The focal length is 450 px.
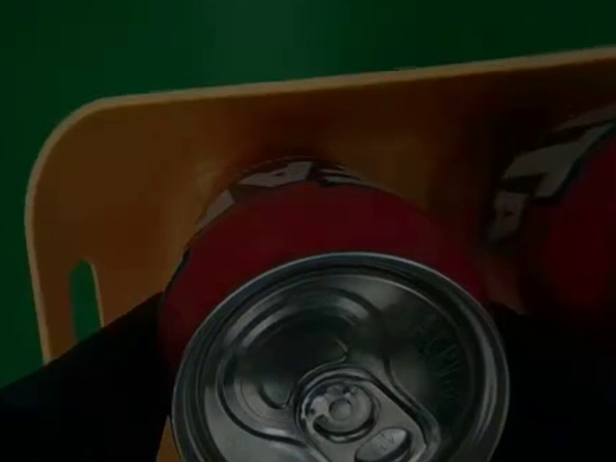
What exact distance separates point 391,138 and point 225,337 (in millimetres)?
129

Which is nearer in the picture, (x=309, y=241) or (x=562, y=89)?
(x=309, y=241)

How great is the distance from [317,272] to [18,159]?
204 millimetres

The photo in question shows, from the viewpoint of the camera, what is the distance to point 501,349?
76 mm

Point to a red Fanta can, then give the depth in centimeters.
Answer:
(337, 386), 7.4 centimeters

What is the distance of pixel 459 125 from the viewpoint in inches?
6.55

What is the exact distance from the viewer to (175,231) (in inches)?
7.57

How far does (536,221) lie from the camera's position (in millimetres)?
96

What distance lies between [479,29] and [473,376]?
0.158 metres

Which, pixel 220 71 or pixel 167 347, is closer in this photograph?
pixel 167 347

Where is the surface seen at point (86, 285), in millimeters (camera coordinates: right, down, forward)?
(-109, 27, 212)

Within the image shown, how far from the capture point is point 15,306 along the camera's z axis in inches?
8.69

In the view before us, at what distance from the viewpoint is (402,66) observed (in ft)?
0.633

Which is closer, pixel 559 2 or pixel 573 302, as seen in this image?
pixel 573 302

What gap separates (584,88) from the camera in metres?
0.127

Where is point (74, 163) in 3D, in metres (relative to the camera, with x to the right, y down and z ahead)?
(-0.072, -0.021, 0.133)

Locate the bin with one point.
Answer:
(136,148)

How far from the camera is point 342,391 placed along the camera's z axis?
0.074 m

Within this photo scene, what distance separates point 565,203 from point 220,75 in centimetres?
15.4
